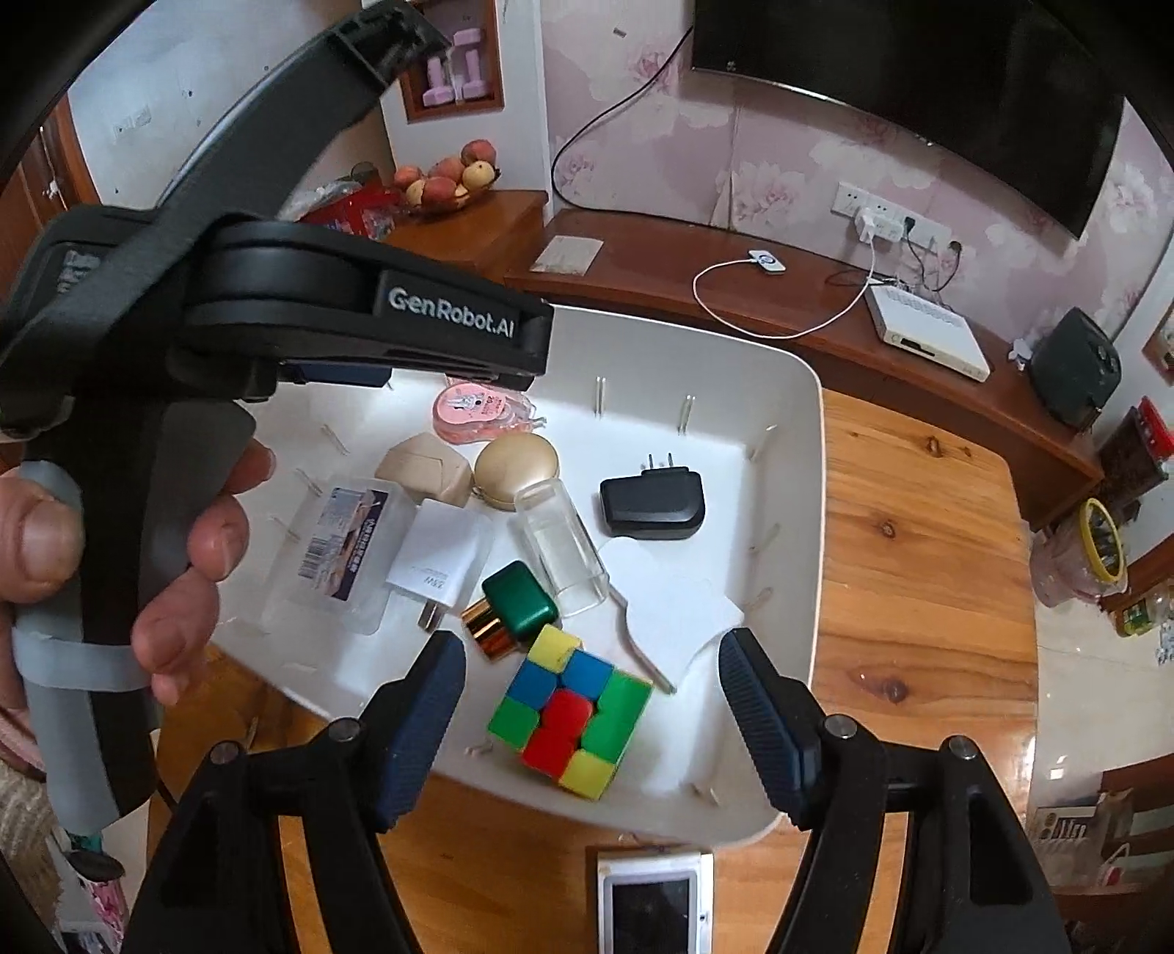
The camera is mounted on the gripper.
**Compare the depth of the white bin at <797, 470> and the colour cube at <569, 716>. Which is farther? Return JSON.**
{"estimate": "white bin"}

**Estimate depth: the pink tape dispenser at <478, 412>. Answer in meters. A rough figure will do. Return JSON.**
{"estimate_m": 0.29}

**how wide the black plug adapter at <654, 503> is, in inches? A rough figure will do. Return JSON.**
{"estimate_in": 2}

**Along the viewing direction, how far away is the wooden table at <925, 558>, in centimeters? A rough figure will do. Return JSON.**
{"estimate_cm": 26}

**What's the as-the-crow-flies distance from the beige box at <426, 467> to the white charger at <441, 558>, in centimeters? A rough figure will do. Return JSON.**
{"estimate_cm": 6}

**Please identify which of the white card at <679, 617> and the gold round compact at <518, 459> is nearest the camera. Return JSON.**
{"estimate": "white card"}

